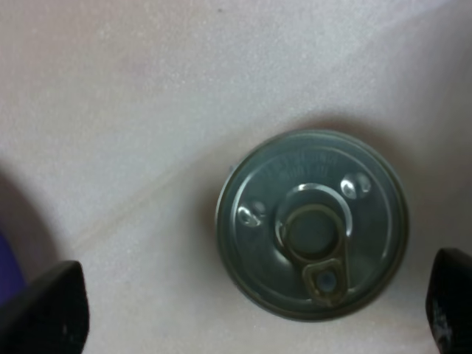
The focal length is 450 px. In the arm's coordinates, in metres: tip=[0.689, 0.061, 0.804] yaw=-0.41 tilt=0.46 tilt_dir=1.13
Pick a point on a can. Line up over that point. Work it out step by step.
Can: pixel (281, 220)
Where the gripper would land: (246, 265)
Offset right in the image ≈ 0.013 m
Offset up in the image ≈ 0.017 m
Image right, in the arm's axes = (cos(yaw), sin(yaw)) = (cos(-0.41), sin(-0.41)) = (0.917, -0.399)
Image up, in the arm's axes = (-sin(yaw), cos(yaw)) = (0.399, 0.917)
Move = offset right × image right + offset up × image up = 0.013 × (0.917, -0.399) + 0.017 × (0.399, 0.917) = (0.019, 0.010) m
Target = tip + move = (0.689, 0.061) + (0.019, 0.010) = (0.708, 0.071) m
Distance to move = √(0.019² + 0.010²) = 0.021 m
Lined up to begin with (within 0.02 m)? 0.021 ≥ 0.02, so no
